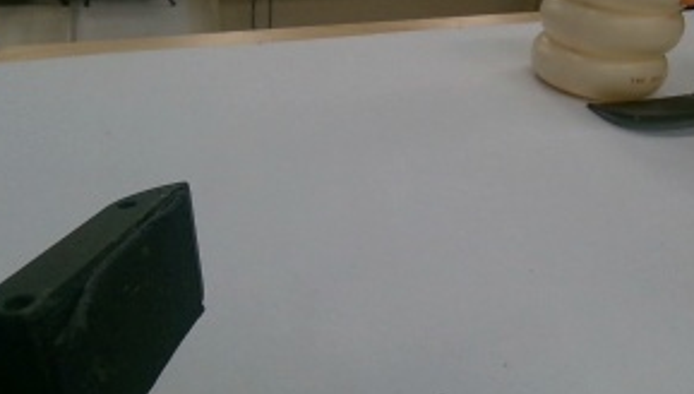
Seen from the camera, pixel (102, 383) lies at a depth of 6.8 cm.
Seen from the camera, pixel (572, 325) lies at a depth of 19.1 cm.
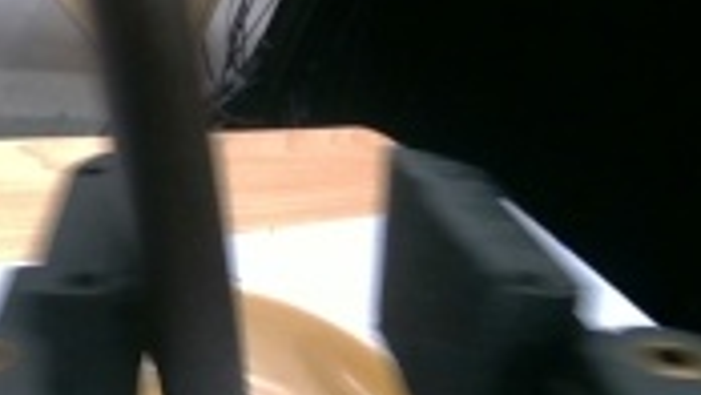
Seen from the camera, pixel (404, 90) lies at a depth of 144.5 cm.
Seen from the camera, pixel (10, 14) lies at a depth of 196.6 cm.
